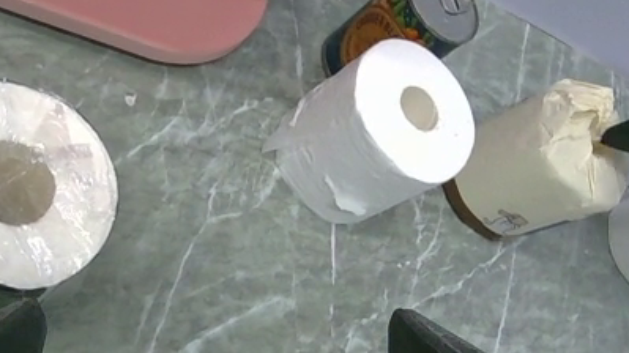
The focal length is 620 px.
Express, in the camera's frame, the shift needed to bring the plain white roll at pixel [382, 133] to the location of the tin can at pixel [426, 7]: left/right, up/down, forward/back.
right: 1.7 in / up: 4.0 in / forward: 1.8 in
I'm curious, is the plain white roll wider than 3 in?
yes
